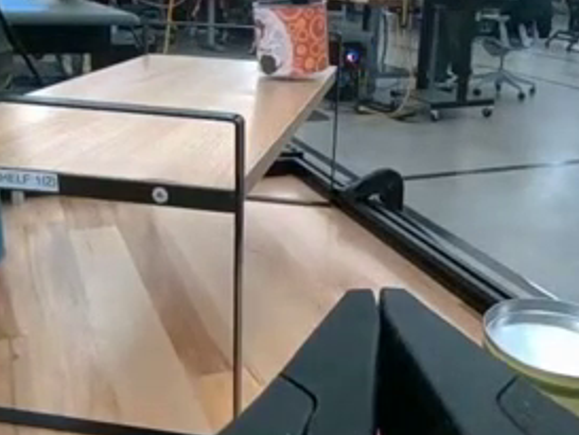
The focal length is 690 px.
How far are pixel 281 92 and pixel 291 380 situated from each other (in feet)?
1.526

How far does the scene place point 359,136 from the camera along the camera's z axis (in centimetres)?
382.2

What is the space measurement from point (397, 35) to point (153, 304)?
4.012 m

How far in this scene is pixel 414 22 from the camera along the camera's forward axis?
4199 mm

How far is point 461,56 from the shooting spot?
160.09 inches

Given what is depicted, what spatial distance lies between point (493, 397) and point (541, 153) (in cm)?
384.7

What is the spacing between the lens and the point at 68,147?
364mm

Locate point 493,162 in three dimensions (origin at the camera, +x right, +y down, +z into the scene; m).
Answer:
(1.035, -0.281, 3.471)

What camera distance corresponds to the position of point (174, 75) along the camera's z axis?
0.577m

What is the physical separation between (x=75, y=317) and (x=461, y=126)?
3876mm

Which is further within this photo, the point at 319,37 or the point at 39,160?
the point at 319,37

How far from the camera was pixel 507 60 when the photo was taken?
4788 mm

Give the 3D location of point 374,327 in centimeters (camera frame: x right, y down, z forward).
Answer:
(1.1, 1.4, 8.9)

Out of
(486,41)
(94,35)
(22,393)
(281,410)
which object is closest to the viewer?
(281,410)

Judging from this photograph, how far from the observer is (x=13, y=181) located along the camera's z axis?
1.086ft

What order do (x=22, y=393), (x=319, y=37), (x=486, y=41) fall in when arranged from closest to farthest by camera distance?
(x=22, y=393), (x=319, y=37), (x=486, y=41)

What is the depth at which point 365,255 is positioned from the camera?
23.95 inches

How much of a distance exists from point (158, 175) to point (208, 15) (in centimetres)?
369.2

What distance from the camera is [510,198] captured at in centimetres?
299.1

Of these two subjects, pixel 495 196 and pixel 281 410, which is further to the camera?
pixel 495 196

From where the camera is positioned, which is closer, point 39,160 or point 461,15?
point 39,160

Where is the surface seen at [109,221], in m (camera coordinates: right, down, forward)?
(-0.170, 0.004, 0.664)

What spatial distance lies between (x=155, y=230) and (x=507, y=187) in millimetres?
2743
